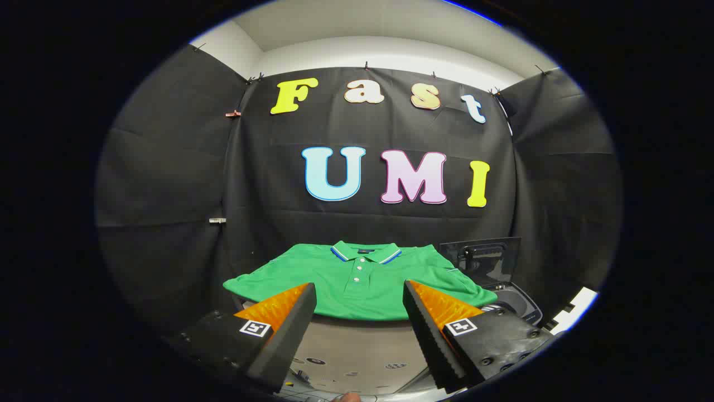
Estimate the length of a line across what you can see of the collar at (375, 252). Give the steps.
Actual size ≈ 16.1 cm
Opposite edges: (331, 251), (400, 254)
Size in pixels = √((400 − 331)² + (254 − 251)²) = 69 px
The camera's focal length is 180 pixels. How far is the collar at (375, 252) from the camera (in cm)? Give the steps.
Depth = focal length × actual size / size in pixels = 180 × 16.1 / 69 = 42.0 cm
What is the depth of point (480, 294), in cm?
18.7
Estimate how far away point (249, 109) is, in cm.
85.1
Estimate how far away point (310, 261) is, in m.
0.353
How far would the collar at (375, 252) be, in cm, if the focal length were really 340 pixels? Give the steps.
Depth = focal length × actual size / size in pixels = 340 × 16.1 / 69 = 79.3 cm
